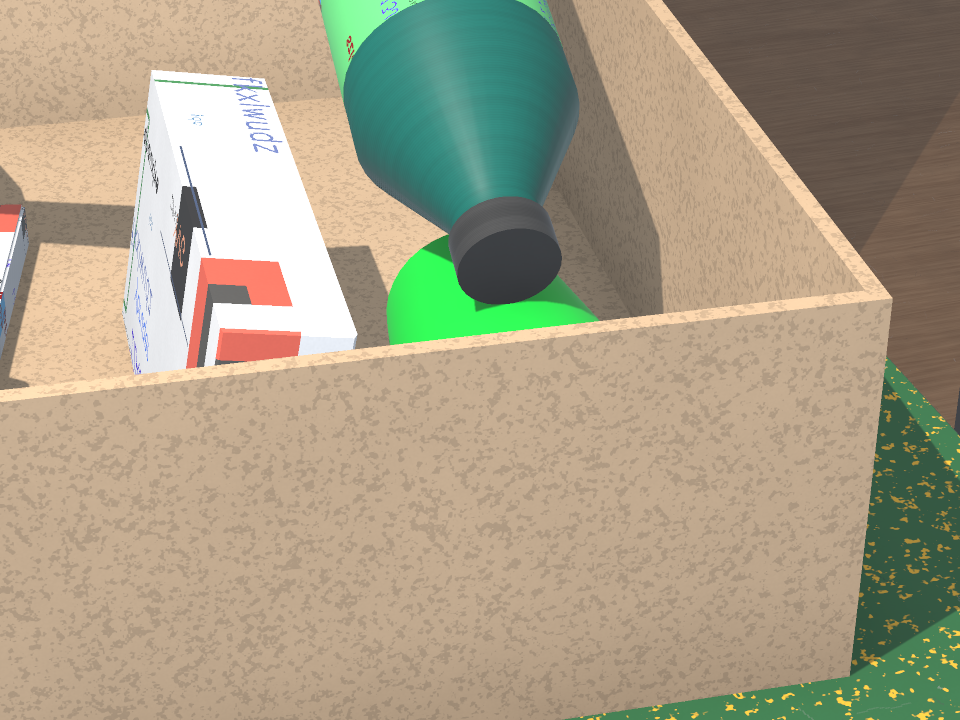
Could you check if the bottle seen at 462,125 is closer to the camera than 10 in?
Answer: Nope
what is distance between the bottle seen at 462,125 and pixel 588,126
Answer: Roughly 6.9 in in a straight line.
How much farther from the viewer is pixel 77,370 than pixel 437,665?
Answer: Close to 6.5 in.
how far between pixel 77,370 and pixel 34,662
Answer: roughly 8.2 in
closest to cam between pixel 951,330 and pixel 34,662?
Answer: That's pixel 34,662.
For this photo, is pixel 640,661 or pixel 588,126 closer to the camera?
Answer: Closer: pixel 640,661
